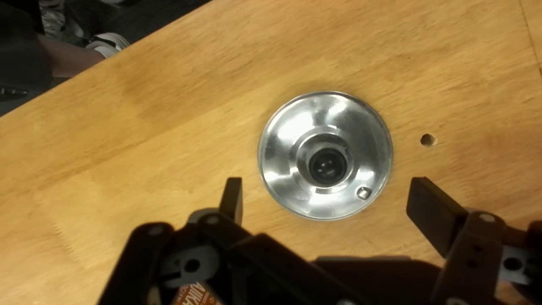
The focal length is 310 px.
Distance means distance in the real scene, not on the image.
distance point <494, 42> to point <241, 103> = 17 centimeters
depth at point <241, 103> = 23 centimeters
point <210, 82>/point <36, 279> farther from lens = point <36, 279>
